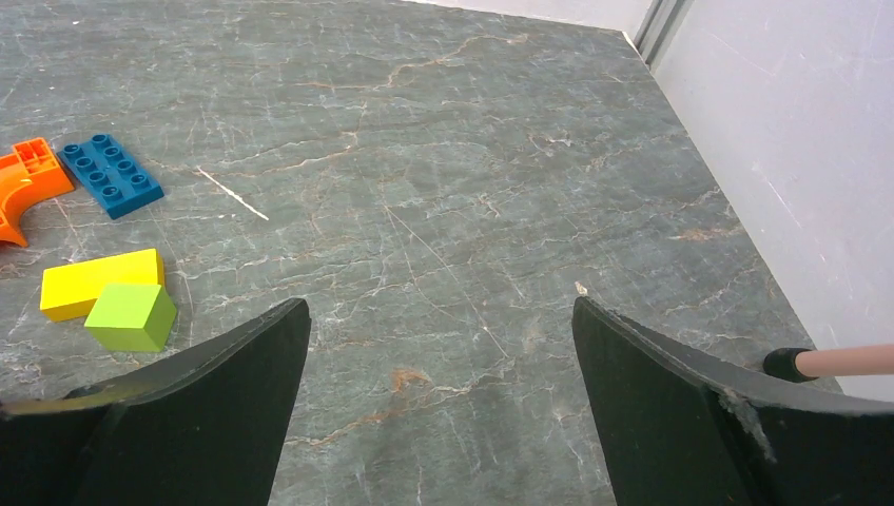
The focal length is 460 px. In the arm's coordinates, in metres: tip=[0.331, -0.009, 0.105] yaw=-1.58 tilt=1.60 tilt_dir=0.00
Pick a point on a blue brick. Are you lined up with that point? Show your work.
Blue brick: pixel (110, 173)
Going straight down, the gripper lands at: (412, 416)
Error right in the image: about -0.194 m
Error up in the image: about 0.132 m
Image right, in the arm's axes = (cos(yaw), sin(yaw)) = (cos(-1.58), sin(-1.58)) = (-0.009, -1.000)
Image up, in the arm's axes = (-sin(yaw), cos(yaw)) = (1.000, -0.009)
Move = error right * image right + error up * image up = -0.194 * (-0.009, -1.000) + 0.132 * (1.000, -0.009) = (0.134, 0.193) m
New position = tip + move = (0.331, -0.009) + (0.134, 0.193) = (0.465, 0.184) m
Length of the move = sqrt(0.134^2 + 0.193^2) = 0.235 m
Lined up (within 0.02 m)? 0.235 >= 0.02, so no
